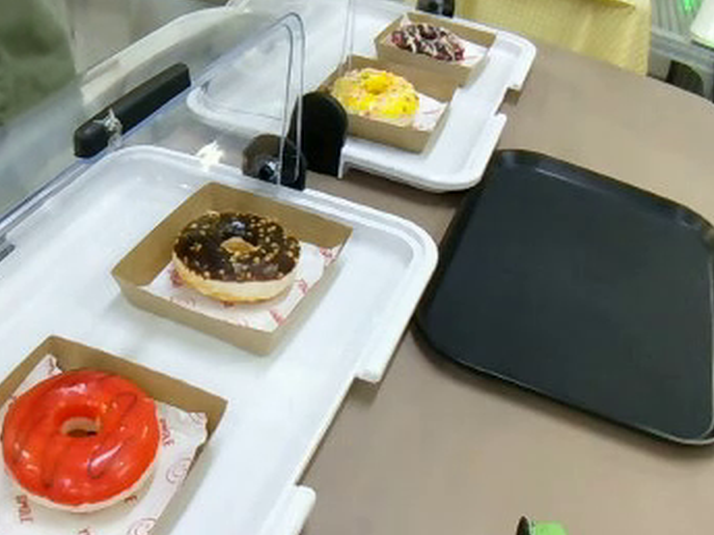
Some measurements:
> depth of the spot at pixel (395,92)
Approx. 80.1cm.
> From the camera's viewpoint, is the spot at pixel (243,83) closer in than the spot at pixel (148,71)? Answer yes or no.
No.
> Please estimate how far the spot at pixel (609,200) lies from the spot at pixel (214,384).
Approx. 47.0cm.
> Of the spot at pixel (609,200) and the spot at pixel (214,384), which sits deeper in the scene?
The spot at pixel (609,200).
> Give me the range from the camera to the spot at pixel (38,249).
Approx. 56.6cm.
